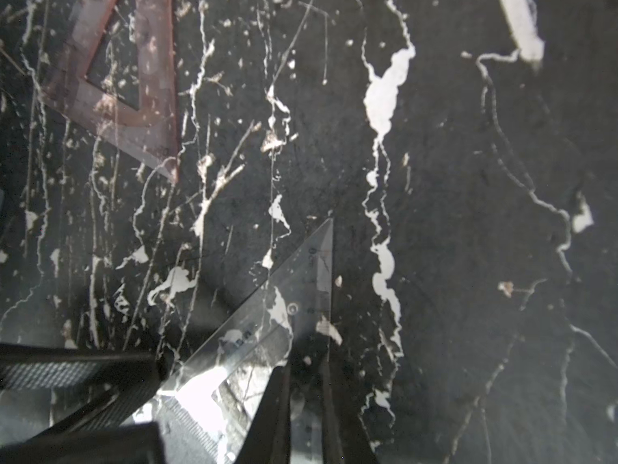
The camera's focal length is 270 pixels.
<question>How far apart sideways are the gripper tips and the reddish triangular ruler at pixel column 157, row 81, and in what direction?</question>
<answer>5.8 cm to the left</answer>
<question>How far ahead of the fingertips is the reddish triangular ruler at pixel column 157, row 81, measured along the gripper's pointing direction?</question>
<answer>approx. 4.4 cm</answer>
